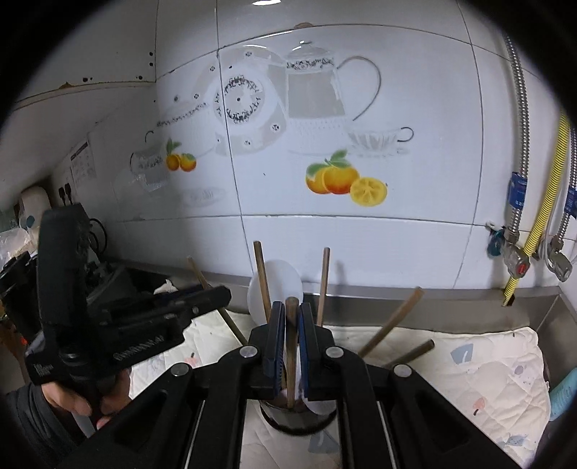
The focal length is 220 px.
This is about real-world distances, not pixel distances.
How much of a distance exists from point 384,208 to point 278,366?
236mm

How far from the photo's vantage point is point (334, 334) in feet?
1.096

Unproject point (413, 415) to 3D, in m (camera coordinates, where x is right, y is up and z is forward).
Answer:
(0.036, -0.048, 0.043)

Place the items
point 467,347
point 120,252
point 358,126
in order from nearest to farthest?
point 358,126 < point 467,347 < point 120,252

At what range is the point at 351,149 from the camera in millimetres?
230

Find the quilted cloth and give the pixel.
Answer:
(469, 364)

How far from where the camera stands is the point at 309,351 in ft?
0.265

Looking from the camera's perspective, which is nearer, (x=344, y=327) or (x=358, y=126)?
(x=358, y=126)

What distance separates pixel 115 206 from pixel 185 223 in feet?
0.769

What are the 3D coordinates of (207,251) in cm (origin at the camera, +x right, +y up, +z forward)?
(-14.3, -0.4, 36.9)

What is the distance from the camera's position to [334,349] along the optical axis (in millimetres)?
80

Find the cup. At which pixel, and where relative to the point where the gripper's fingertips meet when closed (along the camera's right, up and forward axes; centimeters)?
[289,419], offset (-0.2, -14.5, 5.6)

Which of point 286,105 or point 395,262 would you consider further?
point 395,262

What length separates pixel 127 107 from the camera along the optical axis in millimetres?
258

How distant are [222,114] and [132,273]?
412 millimetres

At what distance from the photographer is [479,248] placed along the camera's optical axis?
9.19 inches

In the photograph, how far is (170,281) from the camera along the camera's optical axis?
1.312 ft

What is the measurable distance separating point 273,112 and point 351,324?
32.3 cm

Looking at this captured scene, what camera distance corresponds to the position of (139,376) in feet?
0.964
